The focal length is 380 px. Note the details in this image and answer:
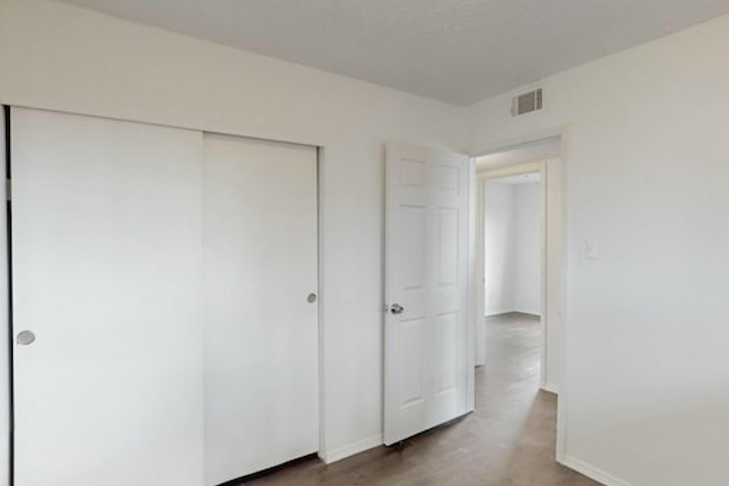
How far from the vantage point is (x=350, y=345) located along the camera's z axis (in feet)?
8.42

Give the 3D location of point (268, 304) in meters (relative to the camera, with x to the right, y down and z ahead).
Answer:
(-0.59, 0.37, 2.31)

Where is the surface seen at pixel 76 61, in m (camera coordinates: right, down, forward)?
(-1.32, -0.83, 1.72)

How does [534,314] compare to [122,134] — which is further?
[534,314]

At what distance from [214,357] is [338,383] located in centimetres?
82

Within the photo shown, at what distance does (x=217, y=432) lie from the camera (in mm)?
2160

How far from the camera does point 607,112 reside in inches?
88.6

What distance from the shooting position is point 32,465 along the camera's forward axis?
167cm

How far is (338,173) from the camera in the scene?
98.1 inches

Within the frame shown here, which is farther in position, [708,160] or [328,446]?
[328,446]

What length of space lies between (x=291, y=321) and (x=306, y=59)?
1603 mm

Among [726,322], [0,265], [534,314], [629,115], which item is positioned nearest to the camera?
[0,265]

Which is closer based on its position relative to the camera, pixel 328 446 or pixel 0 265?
pixel 0 265

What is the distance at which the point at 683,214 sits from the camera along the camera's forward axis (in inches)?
77.5

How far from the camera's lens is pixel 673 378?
6.59ft

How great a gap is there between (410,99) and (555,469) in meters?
2.65

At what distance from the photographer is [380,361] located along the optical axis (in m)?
2.70

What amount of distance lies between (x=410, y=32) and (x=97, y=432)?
8.19 feet

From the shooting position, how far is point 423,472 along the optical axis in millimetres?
2352

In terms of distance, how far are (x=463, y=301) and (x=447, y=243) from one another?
51cm

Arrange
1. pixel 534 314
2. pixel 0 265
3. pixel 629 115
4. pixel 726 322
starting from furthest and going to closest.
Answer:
pixel 534 314, pixel 629 115, pixel 726 322, pixel 0 265

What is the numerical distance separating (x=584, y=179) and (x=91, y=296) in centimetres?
279

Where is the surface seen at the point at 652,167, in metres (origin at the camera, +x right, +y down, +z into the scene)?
(1.57, -0.41, 2.08)
